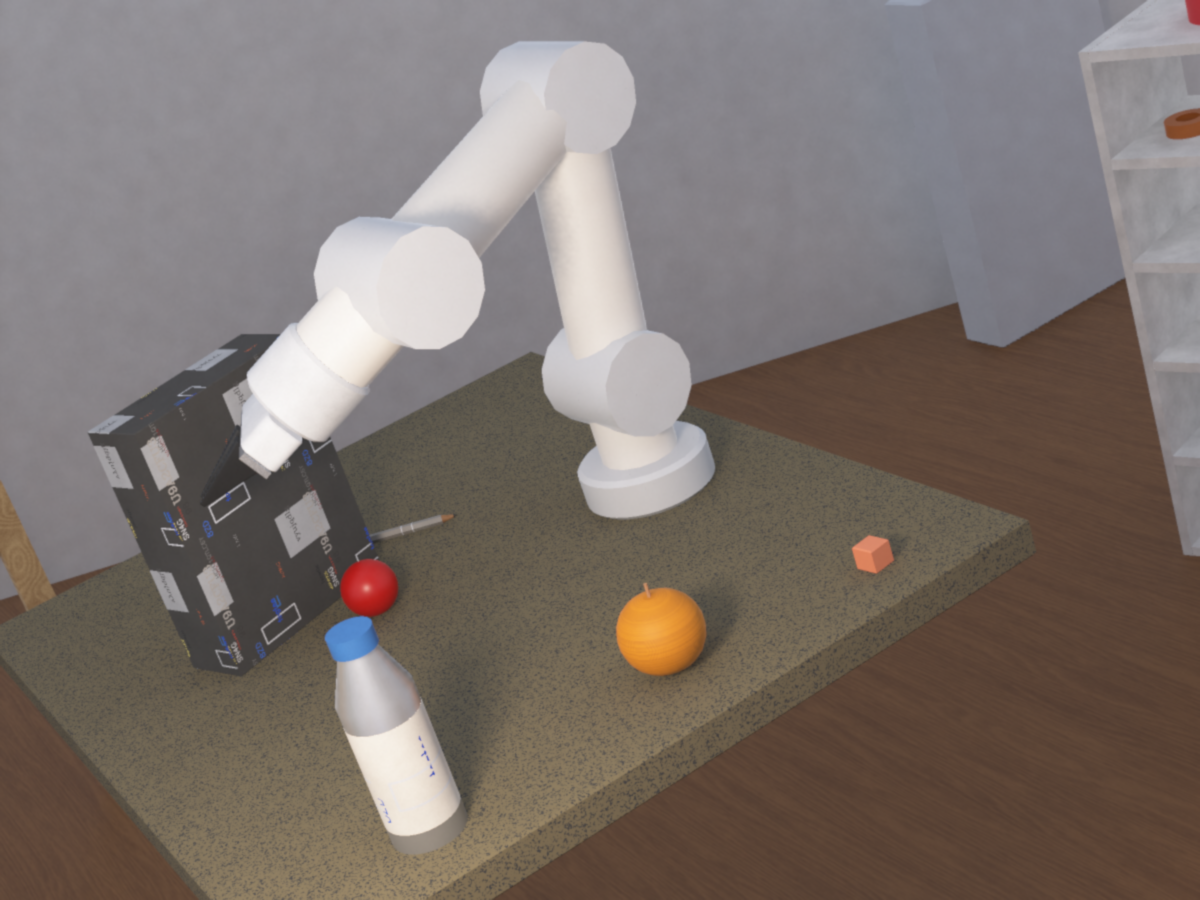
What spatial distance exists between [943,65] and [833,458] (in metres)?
2.116

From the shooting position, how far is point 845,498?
149.2cm

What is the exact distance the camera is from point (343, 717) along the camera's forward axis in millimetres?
1201

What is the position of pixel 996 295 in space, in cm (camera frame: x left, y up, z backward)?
(-74.2, 28.9, -368.7)

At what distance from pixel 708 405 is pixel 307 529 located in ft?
7.815

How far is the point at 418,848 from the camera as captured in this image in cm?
123.1

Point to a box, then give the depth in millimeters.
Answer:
[244, 539], 1527 millimeters

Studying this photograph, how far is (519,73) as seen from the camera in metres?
1.470

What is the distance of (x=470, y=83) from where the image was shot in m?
3.762

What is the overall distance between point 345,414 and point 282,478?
8.53 inches

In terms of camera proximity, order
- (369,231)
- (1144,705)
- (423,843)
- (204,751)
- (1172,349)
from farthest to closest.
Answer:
(1172,349) → (1144,705) → (204,751) → (369,231) → (423,843)

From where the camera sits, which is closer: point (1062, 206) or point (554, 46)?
point (554, 46)

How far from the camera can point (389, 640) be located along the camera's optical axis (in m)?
1.509

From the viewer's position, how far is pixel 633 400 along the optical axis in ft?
5.022

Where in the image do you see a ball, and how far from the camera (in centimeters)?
[369,587], 152.8 centimeters

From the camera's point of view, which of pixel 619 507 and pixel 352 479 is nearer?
pixel 619 507

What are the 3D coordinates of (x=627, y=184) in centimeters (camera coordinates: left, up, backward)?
(-5.4, 52.0, -385.8)

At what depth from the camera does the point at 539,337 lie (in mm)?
3970

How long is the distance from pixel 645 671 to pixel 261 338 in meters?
0.451
